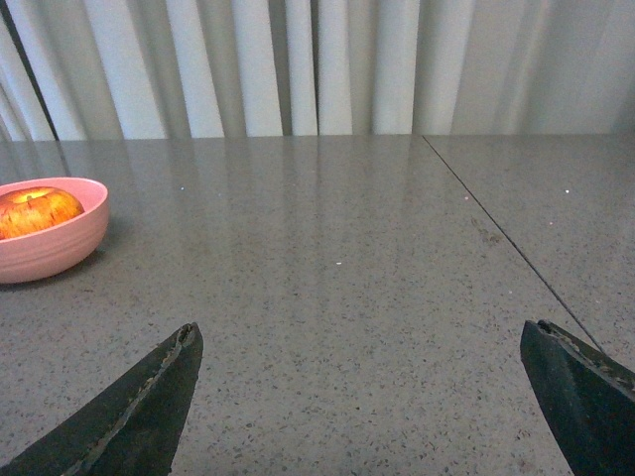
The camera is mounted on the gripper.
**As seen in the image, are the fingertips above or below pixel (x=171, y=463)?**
In the image, the fingertips are above pixel (x=171, y=463).

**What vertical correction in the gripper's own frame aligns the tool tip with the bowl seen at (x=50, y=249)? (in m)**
Shift 0.081 m down.

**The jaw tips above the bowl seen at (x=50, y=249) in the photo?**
No.

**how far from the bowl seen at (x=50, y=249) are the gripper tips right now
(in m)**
0.285 m, roughly.

